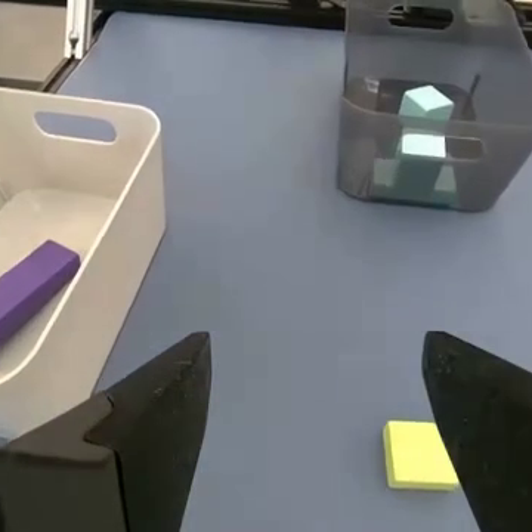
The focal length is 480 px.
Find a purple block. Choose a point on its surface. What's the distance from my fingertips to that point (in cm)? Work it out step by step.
Where the fingertips would meet: pixel (317, 348), depth ≈ 10.9 cm
Purple block: pixel (16, 296), depth ≈ 27.4 cm
Forward = object depth − fingertip depth = 27.4 − 10.9 = 16.5 cm
Right of the fingertips ≈ -15.7 cm
Down from the fingertips ≈ -0.2 cm
Straight-line distance = √(forward² + right² + down²) = √(16.5² + (-15.7)² + (-0.2)²) = 22.8 cm
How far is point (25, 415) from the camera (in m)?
0.21
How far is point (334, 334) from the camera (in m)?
0.29
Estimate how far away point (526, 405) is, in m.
0.07
